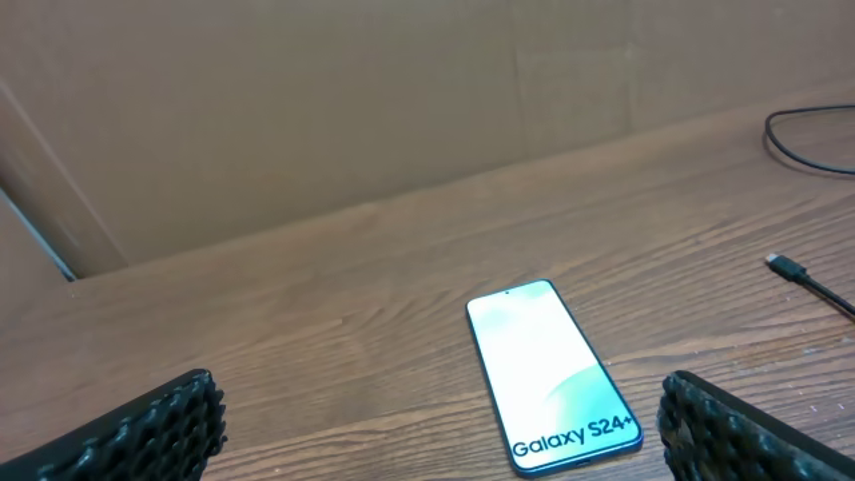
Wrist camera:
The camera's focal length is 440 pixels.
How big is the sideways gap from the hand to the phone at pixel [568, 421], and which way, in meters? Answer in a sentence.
With respect to the gripper tips, the lateral displacement of the phone at pixel [568, 421] is 0.083 m to the right.
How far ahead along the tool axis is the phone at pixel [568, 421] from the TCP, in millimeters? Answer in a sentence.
Along the gripper's pointing direction, the phone at pixel [568, 421] lies ahead of the fingertips by 111 mm.
